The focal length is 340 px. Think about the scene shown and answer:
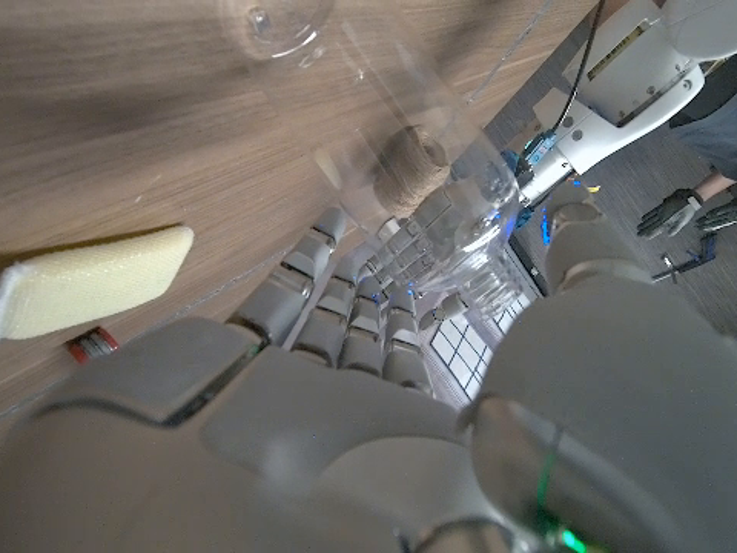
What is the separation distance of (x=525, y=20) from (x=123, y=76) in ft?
1.350

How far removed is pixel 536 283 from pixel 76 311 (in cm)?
234.3

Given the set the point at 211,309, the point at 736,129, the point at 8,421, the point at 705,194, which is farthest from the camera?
the point at 705,194

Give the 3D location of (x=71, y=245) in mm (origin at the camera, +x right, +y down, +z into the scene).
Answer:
(-174, -17, 217)

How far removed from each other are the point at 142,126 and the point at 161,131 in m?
0.011

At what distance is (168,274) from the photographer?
28.2 centimetres

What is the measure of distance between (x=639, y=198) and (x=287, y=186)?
194.8cm

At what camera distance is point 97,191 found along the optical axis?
196 millimetres

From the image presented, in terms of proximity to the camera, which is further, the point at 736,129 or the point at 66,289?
the point at 736,129

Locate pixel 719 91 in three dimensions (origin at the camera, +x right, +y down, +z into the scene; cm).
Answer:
(103.2, -50.2, 93.8)

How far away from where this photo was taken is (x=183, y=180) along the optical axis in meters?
0.233

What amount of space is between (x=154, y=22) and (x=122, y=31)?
0.012 meters

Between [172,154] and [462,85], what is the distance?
13.74 inches

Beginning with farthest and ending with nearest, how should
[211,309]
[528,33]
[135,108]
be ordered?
[211,309] > [528,33] > [135,108]

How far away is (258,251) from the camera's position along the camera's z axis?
17.22 inches

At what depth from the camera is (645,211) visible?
1622 mm

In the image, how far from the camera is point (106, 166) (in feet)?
0.609

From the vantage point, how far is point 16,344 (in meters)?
0.263

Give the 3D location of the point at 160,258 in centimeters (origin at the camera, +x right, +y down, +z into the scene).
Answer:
(-14.7, -1.1, 25.7)

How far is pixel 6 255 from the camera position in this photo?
19.3 centimetres

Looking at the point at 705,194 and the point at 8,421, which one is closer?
the point at 8,421

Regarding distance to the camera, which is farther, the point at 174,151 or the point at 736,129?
the point at 736,129

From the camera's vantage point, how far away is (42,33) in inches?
4.92
